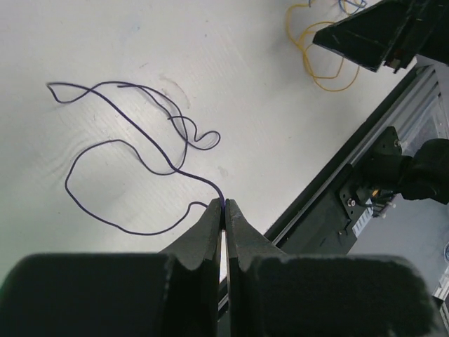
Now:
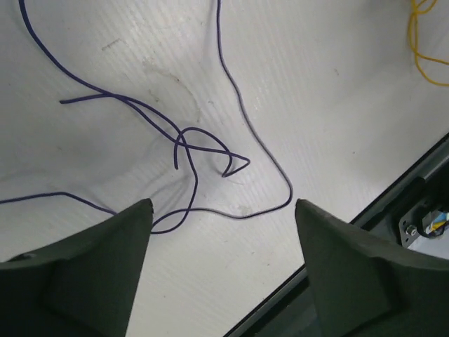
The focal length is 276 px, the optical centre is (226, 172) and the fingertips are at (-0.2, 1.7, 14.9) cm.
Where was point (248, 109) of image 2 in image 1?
[215, 103]
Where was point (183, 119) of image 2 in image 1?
[180, 105]
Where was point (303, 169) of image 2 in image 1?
[257, 145]
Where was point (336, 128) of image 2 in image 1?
[272, 119]
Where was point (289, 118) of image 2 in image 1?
[241, 110]
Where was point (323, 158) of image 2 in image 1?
[269, 139]
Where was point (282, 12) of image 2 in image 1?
[227, 52]
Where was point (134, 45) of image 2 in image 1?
[154, 65]
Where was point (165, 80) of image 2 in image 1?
[170, 84]
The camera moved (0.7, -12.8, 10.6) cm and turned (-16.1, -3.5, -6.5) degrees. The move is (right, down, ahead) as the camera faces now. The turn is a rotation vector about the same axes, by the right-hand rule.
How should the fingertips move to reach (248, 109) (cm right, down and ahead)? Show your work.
Match in image 1: (215, 103)
Lens distortion: small
With the camera's turn undone = (215, 103) rotated by (16.1, 3.5, 6.5) degrees = (245, 12)
Parallax in y = 12 − 109 = -97 px
Pixels from centre = 12 − 172 = -160 px
Depth = (focal length × move down − pixels from centre × move ahead) ÷ parallax = (276 × (-12.8) − (-160) × 10.6) ÷ (-97) = (-3532.8 − (-1696)) ÷ (-97) = -1836.8 ÷ (-97) = 18.9 cm
Right of the camera = (x − centre x) × depth ÷ focal length = (248 − 226) × 18.9 ÷ 276 = 1.5 cm
Down from the camera = (y − centre y) × depth ÷ focal length = (109 − 172) × 18.9 ÷ 276 = -4.3 cm
From the fingertips = (right, down, depth) − fingertips = (1.5, -4.3, 18.9) − (-0.2, 1.7, 14.9) = (1.7, -6.0, 4.0) cm
Between the fingers? no
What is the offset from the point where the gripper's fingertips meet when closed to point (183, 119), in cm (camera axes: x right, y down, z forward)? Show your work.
Match in image 1: (180, 105)
Lens distortion: small
With the camera's turn undone = (180, 105) rotated by (16.1, 3.5, 6.5) degrees = (206, 11)
Parallax in y = 11 − 119 = -108 px
Pixels from centre = 11 − 172 = -161 px
Depth = (focal length × move down − pixels from centre × move ahead) ÷ parallax = (276 × (-12.8) − (-161) × 10.6) ÷ (-108) = (-3532.8 − (-1706.6)) ÷ (-108) = -1826.2 ÷ (-108) = 16.9 cm
Right of the camera = (x − centre x) × depth ÷ focal length = (183 − 226) × 16.9 ÷ 276 = -2.6 cm
Down from the camera = (y − centre y) × depth ÷ focal length = (119 − 172) × 16.9 ÷ 276 = -3.2 cm
From the fingertips = (right, down, depth) − fingertips = (-2.6, -3.2, 16.9) − (-0.2, 1.7, 14.9) = (-2.4, -4.9, 2.0) cm
Between the fingers? no
